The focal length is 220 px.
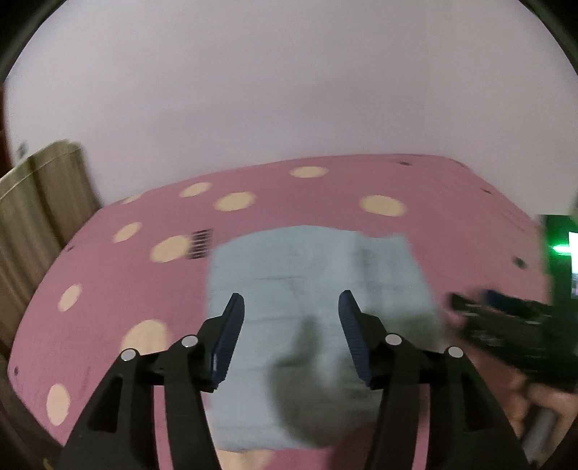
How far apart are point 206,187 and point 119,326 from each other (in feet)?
1.79

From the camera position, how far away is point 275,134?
784mm

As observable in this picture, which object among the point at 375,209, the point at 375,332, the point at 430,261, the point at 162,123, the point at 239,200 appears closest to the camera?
the point at 375,332

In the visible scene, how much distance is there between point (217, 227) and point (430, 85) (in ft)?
3.32

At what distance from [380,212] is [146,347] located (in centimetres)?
53.5

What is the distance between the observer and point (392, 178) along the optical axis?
612 mm

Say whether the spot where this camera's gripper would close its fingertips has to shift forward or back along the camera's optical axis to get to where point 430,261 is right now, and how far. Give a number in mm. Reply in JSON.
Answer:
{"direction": "forward", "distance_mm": 212}

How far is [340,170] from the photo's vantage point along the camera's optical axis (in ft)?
2.23

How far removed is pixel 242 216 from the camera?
526 millimetres

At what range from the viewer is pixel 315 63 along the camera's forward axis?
2.039 feet

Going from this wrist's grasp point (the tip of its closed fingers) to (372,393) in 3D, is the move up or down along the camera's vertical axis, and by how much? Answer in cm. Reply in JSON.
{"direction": "down", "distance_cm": 12.6}

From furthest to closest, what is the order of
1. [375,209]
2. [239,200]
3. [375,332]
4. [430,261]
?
1. [239,200]
2. [375,209]
3. [430,261]
4. [375,332]

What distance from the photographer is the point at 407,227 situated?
42.6cm

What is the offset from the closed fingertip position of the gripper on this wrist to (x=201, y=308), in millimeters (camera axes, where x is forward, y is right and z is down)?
(192, -147, 71)

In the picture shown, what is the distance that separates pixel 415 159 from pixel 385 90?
0.31 m

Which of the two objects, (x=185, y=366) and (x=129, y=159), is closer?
(x=185, y=366)

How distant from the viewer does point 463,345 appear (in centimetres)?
21.3

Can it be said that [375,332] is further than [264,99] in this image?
No

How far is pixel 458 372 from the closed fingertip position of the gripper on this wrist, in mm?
99

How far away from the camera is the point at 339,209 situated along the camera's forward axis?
506 millimetres

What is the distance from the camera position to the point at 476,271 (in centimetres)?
30.2

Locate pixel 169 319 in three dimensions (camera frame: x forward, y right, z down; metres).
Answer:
(0.308, -0.204, 0.125)

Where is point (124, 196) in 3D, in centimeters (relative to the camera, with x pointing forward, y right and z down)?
(86.6, -86.0, -23.2)

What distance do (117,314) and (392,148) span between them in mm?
1069

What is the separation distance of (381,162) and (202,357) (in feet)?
2.63

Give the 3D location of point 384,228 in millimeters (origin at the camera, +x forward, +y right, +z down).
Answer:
(432, 189, -29)

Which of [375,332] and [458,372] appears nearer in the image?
[458,372]
